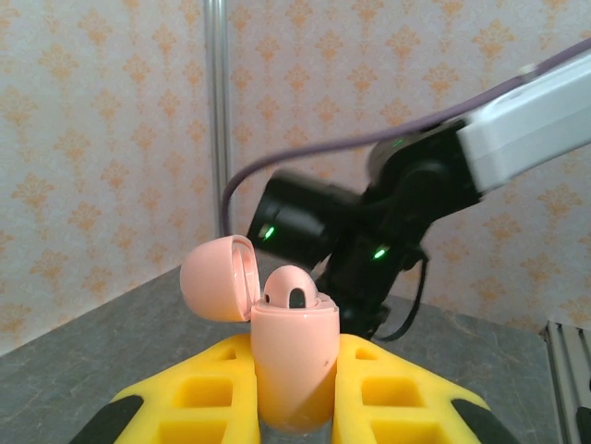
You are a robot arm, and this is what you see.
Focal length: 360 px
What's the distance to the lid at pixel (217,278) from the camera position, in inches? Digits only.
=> 3.1
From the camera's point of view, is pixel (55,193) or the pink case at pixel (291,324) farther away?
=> pixel (55,193)
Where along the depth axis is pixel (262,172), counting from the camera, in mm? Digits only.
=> 865
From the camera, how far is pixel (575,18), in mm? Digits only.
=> 527
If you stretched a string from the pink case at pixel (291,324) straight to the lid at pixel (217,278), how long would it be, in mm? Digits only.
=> 19
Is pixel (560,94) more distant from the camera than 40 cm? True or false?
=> false
